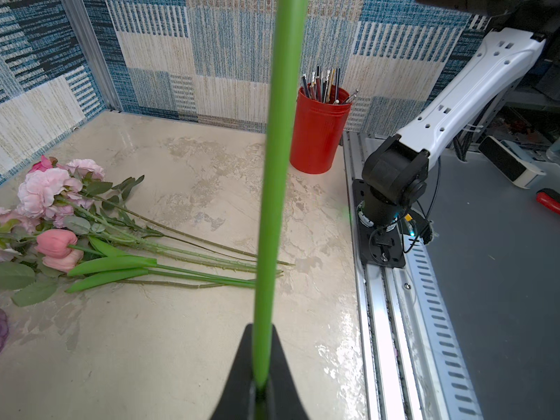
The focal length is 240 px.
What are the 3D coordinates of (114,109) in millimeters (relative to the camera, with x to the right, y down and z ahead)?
(-538, -307, 719)

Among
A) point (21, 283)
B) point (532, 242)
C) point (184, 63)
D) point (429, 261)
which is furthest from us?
point (184, 63)

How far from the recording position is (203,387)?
27.7 cm

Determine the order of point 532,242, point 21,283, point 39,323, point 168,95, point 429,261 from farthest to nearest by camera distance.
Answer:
point 168,95
point 532,242
point 429,261
point 21,283
point 39,323

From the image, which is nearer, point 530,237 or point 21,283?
point 21,283

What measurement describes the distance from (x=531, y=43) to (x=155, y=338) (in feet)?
1.97

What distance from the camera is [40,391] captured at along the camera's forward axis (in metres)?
0.25

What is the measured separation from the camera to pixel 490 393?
1.020ft

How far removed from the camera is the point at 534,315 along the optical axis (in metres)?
0.38

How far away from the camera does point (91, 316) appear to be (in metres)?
0.31

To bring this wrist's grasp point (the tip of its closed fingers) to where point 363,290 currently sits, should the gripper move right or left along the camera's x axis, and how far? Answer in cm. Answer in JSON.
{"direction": "right", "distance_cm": 13.6}

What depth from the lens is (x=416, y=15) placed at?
50.3cm

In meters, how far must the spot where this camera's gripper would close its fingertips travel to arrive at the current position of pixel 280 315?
0.26

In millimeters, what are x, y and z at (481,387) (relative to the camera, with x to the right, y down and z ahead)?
(246, 203, 313)

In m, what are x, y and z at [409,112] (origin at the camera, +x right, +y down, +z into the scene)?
(0.337, -0.242, 0.637)

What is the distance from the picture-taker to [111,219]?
0.39 meters

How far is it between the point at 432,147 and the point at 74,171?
597mm

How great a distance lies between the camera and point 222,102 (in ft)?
2.22

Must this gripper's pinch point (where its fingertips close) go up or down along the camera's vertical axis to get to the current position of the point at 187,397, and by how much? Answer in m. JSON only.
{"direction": "down", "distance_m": 0.154}

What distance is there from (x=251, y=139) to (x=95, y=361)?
1.723 ft

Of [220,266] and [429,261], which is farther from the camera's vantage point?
[429,261]

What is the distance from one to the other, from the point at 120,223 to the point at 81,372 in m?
0.21

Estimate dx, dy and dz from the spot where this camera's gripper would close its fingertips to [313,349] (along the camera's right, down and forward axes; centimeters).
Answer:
(5.0, 12.3, 22.2)

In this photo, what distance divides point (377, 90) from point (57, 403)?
781 millimetres

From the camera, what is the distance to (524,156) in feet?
1.99

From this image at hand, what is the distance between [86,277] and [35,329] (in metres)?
0.08

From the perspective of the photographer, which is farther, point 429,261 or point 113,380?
point 429,261
